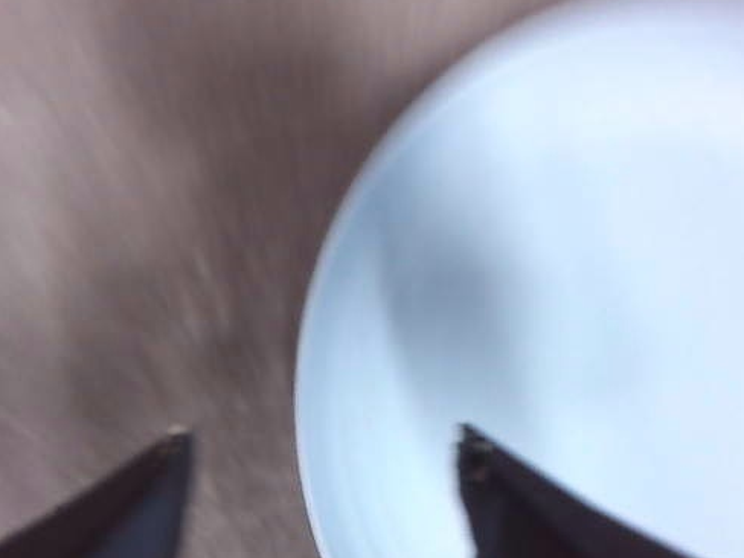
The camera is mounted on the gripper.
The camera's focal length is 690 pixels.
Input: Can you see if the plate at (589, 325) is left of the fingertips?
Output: No
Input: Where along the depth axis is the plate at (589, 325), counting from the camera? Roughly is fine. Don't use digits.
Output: Twenty centimetres
